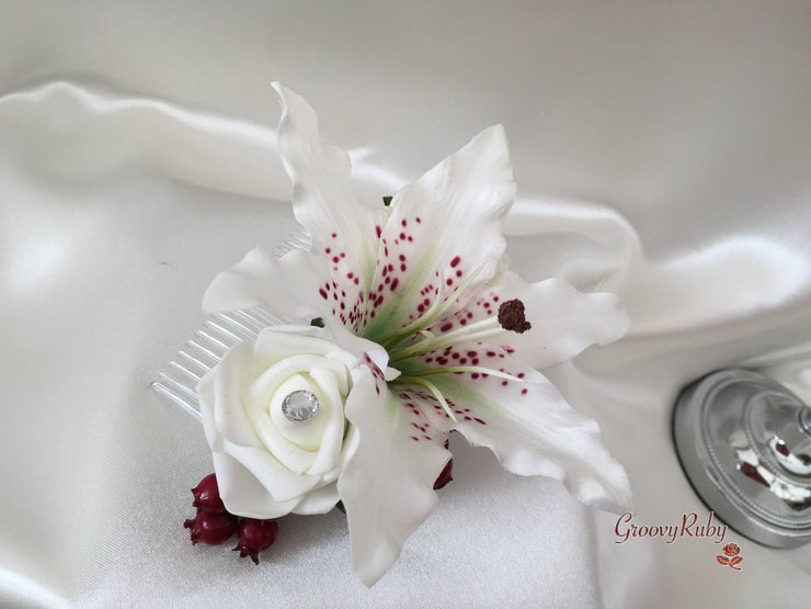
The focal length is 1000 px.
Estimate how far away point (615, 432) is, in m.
0.431
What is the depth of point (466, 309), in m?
0.315
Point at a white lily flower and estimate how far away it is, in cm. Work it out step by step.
Location: (432, 329)
Opposite edges: (283, 88), (594, 505)
Apparent span = √((594 - 283)² + (505 - 88)²) = 520 px
Actual span ≈ 15.8 cm
Distance = focal length · actual span / apparent span = 1000 · 15.8 / 520 = 30.4 cm
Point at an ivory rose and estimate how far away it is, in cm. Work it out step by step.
Location: (264, 431)
Opposite edges: (266, 517), (290, 326)
Apparent span = √((290 - 266)² + (517 - 326)²) = 193 px
Actual span ≈ 5.6 cm
Distance = focal length · actual span / apparent span = 1000 · 5.6 / 193 = 29.0 cm
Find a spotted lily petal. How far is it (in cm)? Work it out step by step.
Location: (388, 473)
Opposite edges: (370, 585), (395, 390)
Apparent span = √((395 - 370)² + (585 - 390)²) = 197 px
Actual span ≈ 5.3 cm
Distance = focal length · actual span / apparent span = 1000 · 5.3 / 197 = 26.9 cm
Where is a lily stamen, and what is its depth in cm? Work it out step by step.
Location: (466, 370)
Opposite edges: (409, 372), (522, 380)
Apparent span = √((522 - 409)² + (380 - 372)²) = 113 px
Actual span ≈ 3.3 cm
Distance = focal length · actual span / apparent span = 1000 · 3.3 / 113 = 29.2 cm
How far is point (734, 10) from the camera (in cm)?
45.3
